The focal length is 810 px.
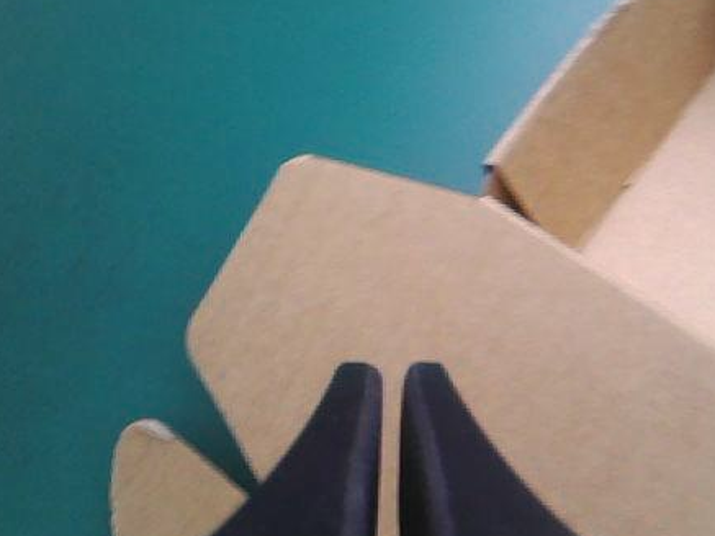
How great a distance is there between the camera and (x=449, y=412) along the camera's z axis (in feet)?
0.343

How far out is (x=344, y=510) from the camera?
0.270ft

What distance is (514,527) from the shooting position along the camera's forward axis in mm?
79

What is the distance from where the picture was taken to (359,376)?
4.59 inches
